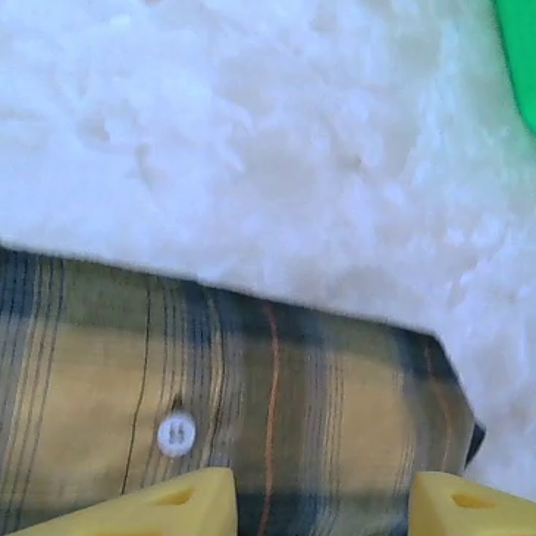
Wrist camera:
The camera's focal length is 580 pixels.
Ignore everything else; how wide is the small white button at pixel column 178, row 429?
Somewhere near 0.012 m.
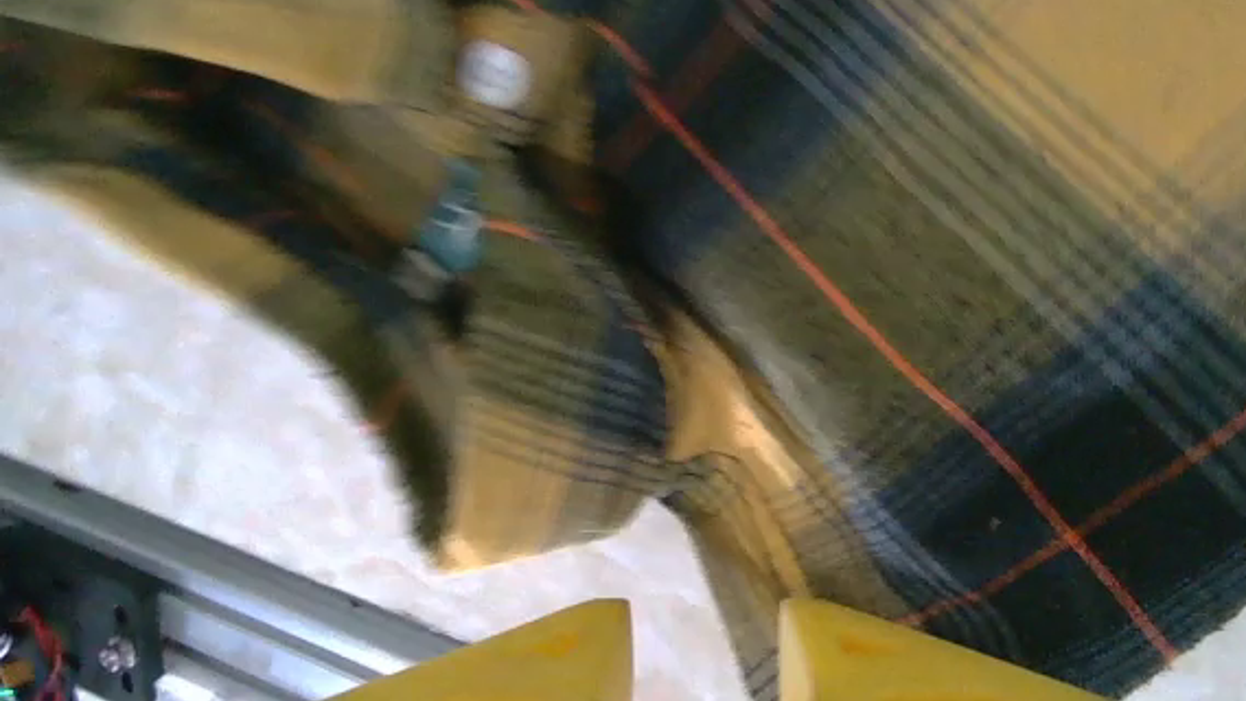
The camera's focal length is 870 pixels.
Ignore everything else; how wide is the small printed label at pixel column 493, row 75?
Somewhere near 0.015 m.
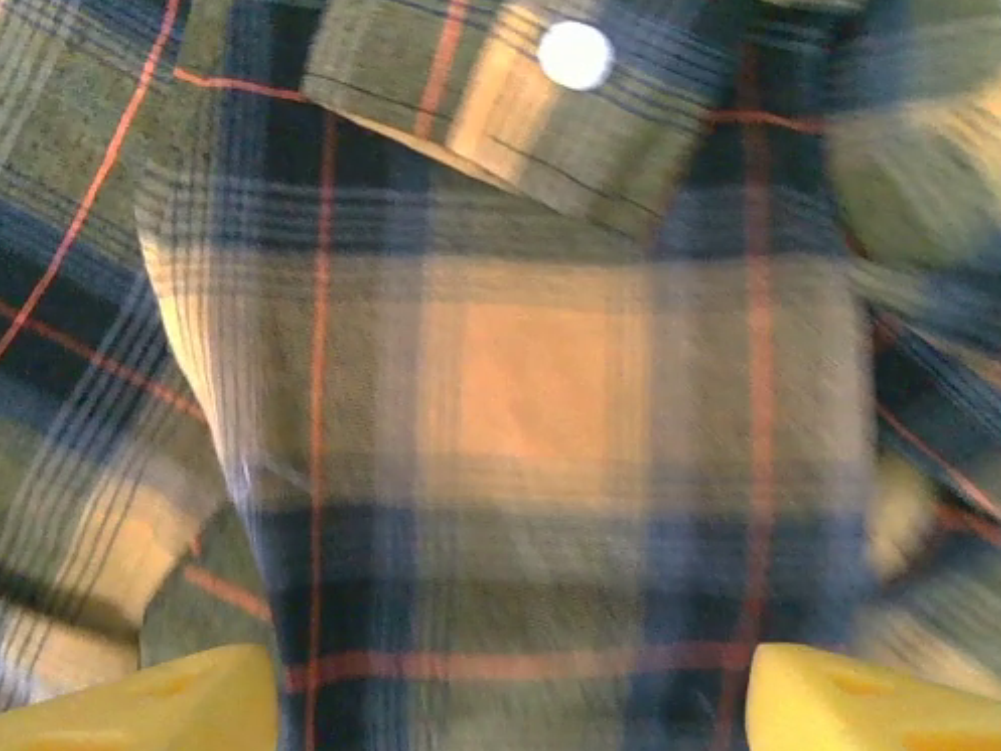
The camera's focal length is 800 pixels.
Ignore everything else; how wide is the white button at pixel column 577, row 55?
Somewhere near 0.015 m.
